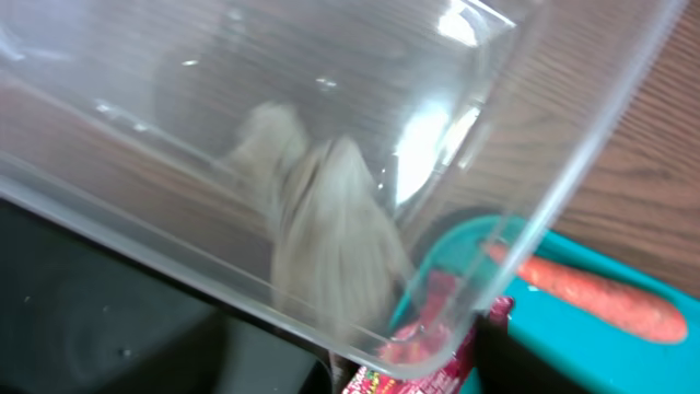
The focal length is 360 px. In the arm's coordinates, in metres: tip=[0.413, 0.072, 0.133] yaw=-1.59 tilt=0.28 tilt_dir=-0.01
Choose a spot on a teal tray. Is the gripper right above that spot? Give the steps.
Teal tray: at (616, 362)
Spot straight below the gripper: (350, 212)
Gap right in the picture ≈ 0.187 m
Gap up in the picture ≈ -0.104 m
Picture right, in the arm's axes = (cos(yaw), sin(yaw)) = (cos(-1.59), sin(-1.59)) = (-0.019, -1.000)
Picture up, in the arm's axes = (-sin(yaw), cos(yaw)) = (1.000, -0.019)
Move = gap right * picture right + gap up * picture up = 0.187 * (-0.019, -1.000) + (-0.104) * (1.000, -0.019) = (-0.108, -0.185) m
Target = tip + move = (0.413, 0.072) + (-0.108, -0.185) = (0.305, -0.113) m
Distance to move = sqrt((-0.108)^2 + (-0.185)^2) = 0.214 m
Lined up (within 0.02 m)? 0.214 >= 0.02, so no
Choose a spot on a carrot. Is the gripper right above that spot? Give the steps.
Carrot: at (632, 310)
Spot straight below the gripper: (350, 212)
Gap right in the picture ≈ 0.169 m
Gap up in the picture ≈ -0.051 m
Picture right, in the arm's axes = (cos(yaw), sin(yaw)) = (cos(-1.59), sin(-1.59)) = (-0.019, -1.000)
Picture up, in the arm's axes = (-sin(yaw), cos(yaw)) = (1.000, -0.019)
Move = gap right * picture right + gap up * picture up = 0.169 * (-0.019, -1.000) + (-0.051) * (1.000, -0.019) = (-0.054, -0.168) m
Target = tip + move = (0.413, 0.072) + (-0.054, -0.168) = (0.359, -0.096) m
Distance to move = sqrt((-0.054)^2 + (-0.168)^2) = 0.176 m
Lined up (within 0.02 m)? 0.176 >= 0.02, so no
